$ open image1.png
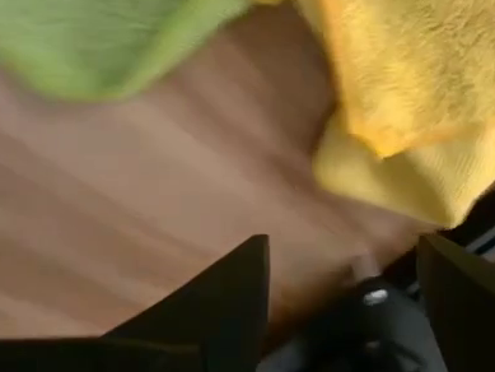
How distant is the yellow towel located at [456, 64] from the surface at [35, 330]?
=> approximately 25.0cm
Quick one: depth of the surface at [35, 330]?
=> approximately 24.4cm
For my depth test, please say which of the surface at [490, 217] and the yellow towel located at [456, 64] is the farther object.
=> the surface at [490, 217]
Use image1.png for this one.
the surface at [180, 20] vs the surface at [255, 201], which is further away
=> the surface at [255, 201]
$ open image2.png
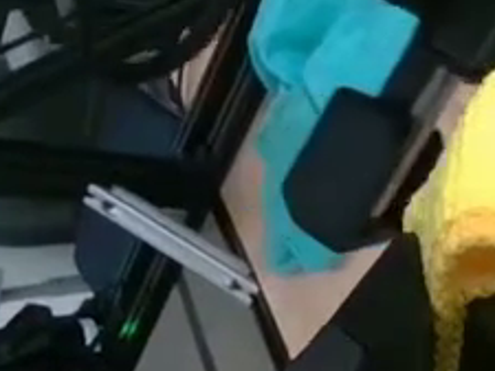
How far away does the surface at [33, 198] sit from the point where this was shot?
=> approximately 56.8cm
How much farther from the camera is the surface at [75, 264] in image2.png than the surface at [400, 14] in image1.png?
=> 182.2cm
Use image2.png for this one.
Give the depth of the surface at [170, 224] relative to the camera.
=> approximately 58.1cm
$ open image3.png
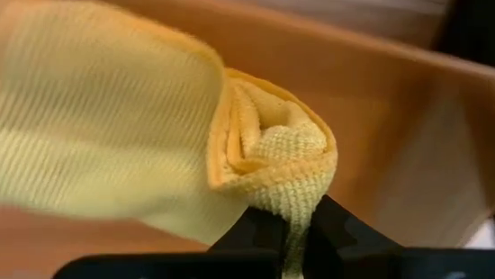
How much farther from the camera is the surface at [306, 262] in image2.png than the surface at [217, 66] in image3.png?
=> 34.7cm
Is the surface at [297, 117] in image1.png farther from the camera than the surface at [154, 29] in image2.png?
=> no
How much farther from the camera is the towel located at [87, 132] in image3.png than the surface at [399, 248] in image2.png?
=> 2.5cm
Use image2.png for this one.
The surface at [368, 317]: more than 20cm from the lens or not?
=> no
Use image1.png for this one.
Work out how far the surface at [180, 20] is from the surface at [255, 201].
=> approximately 9.6cm
